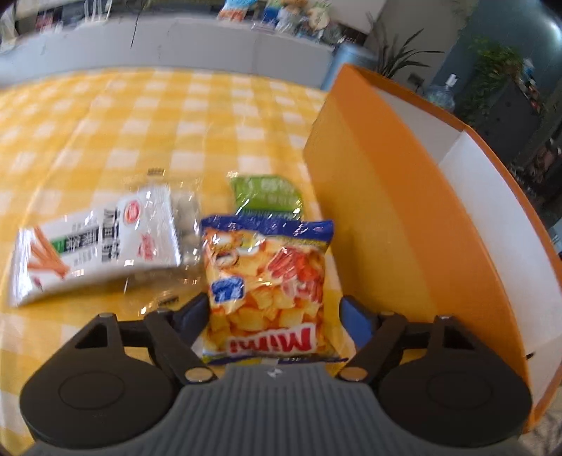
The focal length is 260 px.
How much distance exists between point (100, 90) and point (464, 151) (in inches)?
19.75

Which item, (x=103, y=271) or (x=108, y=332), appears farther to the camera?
(x=103, y=271)

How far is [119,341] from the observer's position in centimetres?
6.5

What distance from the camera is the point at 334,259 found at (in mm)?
207

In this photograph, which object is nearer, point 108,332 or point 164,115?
point 108,332

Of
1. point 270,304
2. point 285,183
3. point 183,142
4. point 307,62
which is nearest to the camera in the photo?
point 270,304

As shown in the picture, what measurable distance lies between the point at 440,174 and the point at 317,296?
85 millimetres

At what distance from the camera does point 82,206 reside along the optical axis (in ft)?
0.544

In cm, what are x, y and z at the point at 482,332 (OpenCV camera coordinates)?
(8.8, 4.1, 8.1)

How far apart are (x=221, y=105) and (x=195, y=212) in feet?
0.637

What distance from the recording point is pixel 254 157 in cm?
25.2

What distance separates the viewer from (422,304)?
118 mm

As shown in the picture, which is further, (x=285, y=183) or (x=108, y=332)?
(x=285, y=183)

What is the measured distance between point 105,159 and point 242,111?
177 millimetres

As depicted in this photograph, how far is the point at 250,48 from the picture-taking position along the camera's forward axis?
1.200 metres

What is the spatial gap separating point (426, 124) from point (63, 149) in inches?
15.89

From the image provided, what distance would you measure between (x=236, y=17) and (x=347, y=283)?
164.7cm

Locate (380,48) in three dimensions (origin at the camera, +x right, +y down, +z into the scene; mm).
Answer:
(711, -1289, 1367)

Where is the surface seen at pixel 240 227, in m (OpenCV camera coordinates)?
(-0.021, -0.005, 0.150)

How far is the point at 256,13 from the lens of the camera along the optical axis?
118.2 centimetres

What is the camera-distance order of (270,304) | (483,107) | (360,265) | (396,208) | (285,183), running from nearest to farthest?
(270,304) → (396,208) → (360,265) → (285,183) → (483,107)

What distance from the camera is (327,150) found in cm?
22.6

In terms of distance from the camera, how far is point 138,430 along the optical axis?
3.5 cm
